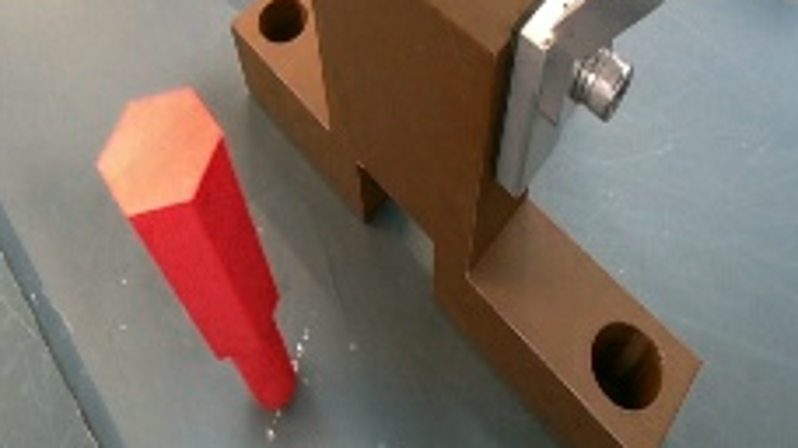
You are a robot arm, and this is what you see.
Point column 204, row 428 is 0.0 centimetres above the table.
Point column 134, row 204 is 10.0 centimetres above the table.
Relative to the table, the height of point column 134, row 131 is 10.0 centimetres.
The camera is 18.0 centimetres above the table.
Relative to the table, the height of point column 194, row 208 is 9.8 centimetres.
